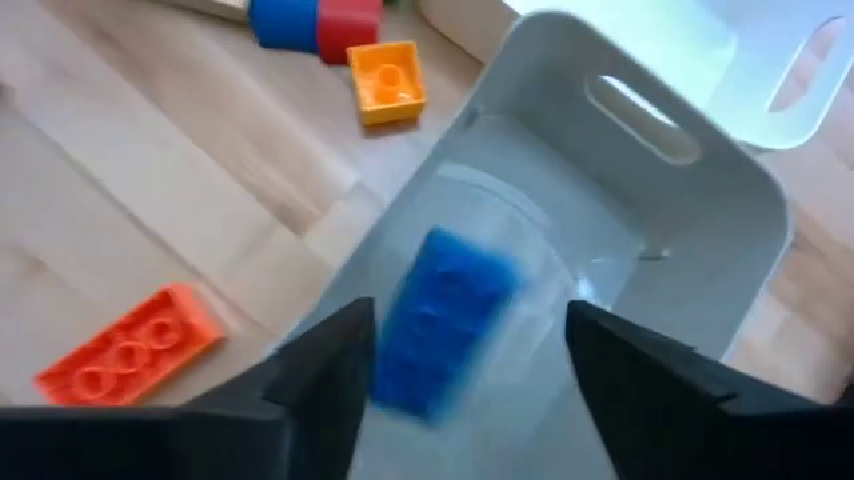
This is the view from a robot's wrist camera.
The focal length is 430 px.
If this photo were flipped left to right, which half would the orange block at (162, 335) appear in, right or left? Right
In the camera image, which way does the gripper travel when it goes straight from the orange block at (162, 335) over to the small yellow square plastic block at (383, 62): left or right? Right
